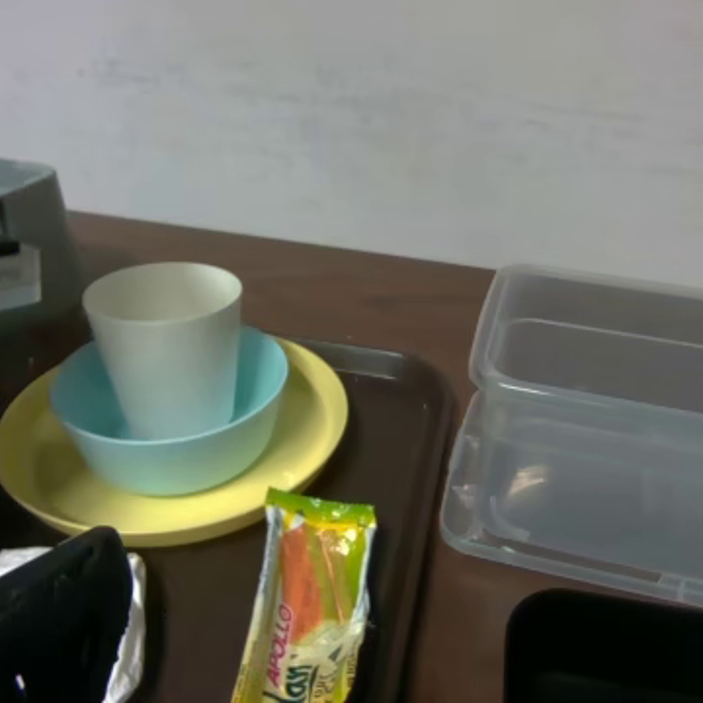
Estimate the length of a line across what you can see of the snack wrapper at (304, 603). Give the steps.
Real span: about 4.5 cm
Opposite edges: (257, 595), (368, 615)
Span in the image = sqrt((368 - 257)^2 + (615 - 595)^2) = 113 px
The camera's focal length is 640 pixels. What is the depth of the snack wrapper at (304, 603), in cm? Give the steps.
Distance = focal length * real span / span in the image = 640 * 4.5 / 113 = 25.5 cm
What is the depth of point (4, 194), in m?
0.413
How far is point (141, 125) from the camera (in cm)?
60.2
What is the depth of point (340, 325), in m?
0.496
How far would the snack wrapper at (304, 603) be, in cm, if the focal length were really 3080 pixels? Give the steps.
Distance = focal length * real span / span in the image = 3080 * 4.5 / 113 = 122.7 cm
